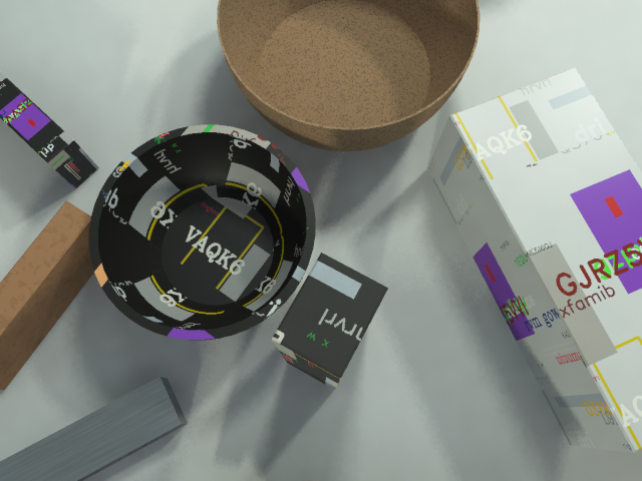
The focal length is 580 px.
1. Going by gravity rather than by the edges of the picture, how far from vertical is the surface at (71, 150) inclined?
Approx. 0 degrees.
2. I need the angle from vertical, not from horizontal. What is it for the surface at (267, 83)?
Approx. 90 degrees.
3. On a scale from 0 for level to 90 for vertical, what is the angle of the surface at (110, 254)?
Approx. 74 degrees.
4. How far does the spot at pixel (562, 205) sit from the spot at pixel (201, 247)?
Approx. 17.7 cm.
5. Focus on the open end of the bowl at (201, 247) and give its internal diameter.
Approx. 9.6 cm.
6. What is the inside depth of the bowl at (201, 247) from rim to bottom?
Approx. 3.9 cm.
